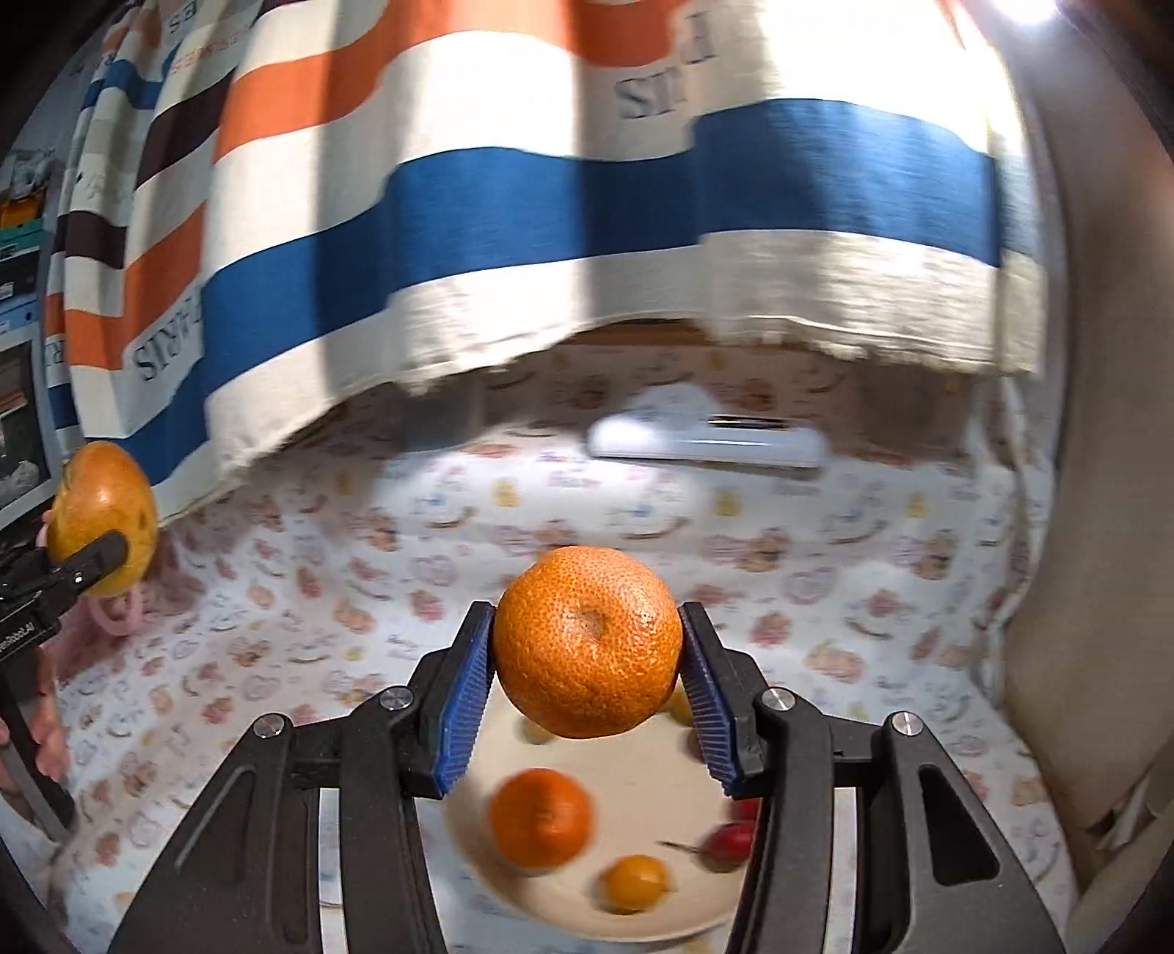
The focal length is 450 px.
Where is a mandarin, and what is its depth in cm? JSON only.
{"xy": [588, 627], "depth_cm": 9.9}
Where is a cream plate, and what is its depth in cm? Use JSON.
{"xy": [654, 793], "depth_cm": 19.7}
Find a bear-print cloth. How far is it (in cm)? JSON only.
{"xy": [870, 581], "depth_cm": 25.9}
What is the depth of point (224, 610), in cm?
34.8
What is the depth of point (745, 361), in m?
0.346
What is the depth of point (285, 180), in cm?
16.9
